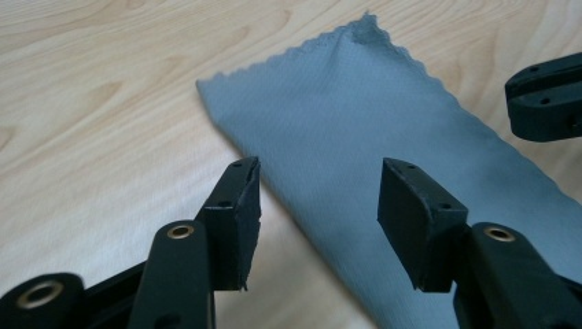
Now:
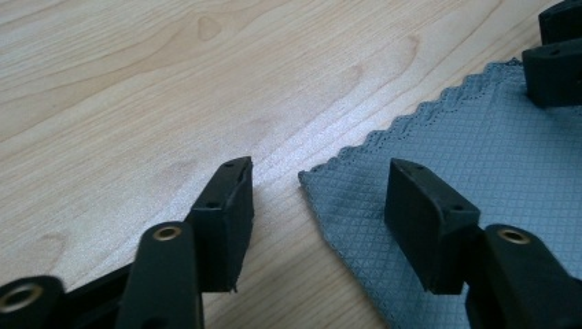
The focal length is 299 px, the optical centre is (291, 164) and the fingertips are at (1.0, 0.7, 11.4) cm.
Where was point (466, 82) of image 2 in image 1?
[320, 37]
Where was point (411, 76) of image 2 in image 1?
[283, 33]
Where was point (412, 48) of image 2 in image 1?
[285, 17]
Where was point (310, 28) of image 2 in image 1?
[213, 3]
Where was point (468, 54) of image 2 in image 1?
[324, 21]
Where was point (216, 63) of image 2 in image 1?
[140, 24]
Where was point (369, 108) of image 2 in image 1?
[253, 51]
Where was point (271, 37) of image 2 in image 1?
[184, 8]
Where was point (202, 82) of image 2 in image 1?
[129, 35]
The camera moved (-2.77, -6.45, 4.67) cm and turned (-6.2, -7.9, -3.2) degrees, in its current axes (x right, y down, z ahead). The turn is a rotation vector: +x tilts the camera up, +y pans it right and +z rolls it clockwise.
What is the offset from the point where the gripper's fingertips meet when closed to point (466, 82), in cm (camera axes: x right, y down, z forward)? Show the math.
Match in image 1: (320, 37)
Lens distortion: small
Without the rotation = (320, 37) rotated by (6.2, 7.9, 3.2) degrees = (374, -4)
Shift in x = 374 − 466 = -92 px
Pixels from centre = 374 − 291 = 83 px
Depth = (focal length × move right − pixels from centre × move ahead) / shift = (299 × (-2.77) − 83 × 4.67) / (-92) = (-828.23 − 387.61) / (-92) = -1215.84 / (-92) = 13.2 cm
Right of the camera = (x − centre x) × depth / focal length = (466 − 291) × 13.2 / 299 = 7.7 cm
Down from the camera = (y − centre y) × depth / focal length = (82 − 164) × 13.2 / 299 = -3.6 cm
From the fingertips = (right, down, depth) − fingertips = (7.7, -3.6, 13.2) − (1.0, 0.7, 11.4) = (6.7, -4.3, 1.8) cm
Is that point where the fingertips would close? no
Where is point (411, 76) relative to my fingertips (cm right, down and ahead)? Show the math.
Match in image 1: (283, 33)
Lens distortion: small
Without the rotation = (283, 33) rotated by (6.2, 7.9, 3.2) degrees = (334, -8)
Shift in y = -8 − 76 = -84 px
Pixels from centre = -8 − 164 = -172 px
Depth = (focal length × move down − pixels from centre × move ahead) / shift = (299 × (-6.45) − (-172) × 4.67) / (-84) = (-1928.55 − (-803.24)) / (-84) = -1125.31 / (-84) = 13.4 cm
Right of the camera = (x − centre x) × depth / focal length = (411 − 291) × 13.4 / 299 = 5.4 cm
Down from the camera = (y − centre y) × depth / focal length = (76 − 164) × 13.4 / 299 = -3.9 cm
From the fingertips = (right, down, depth) − fingertips = (5.4, -3.9, 13.4) − (1.0, 0.7, 11.4) = (4.4, -4.6, 2.0) cm
Is that point where the fingertips would close? no
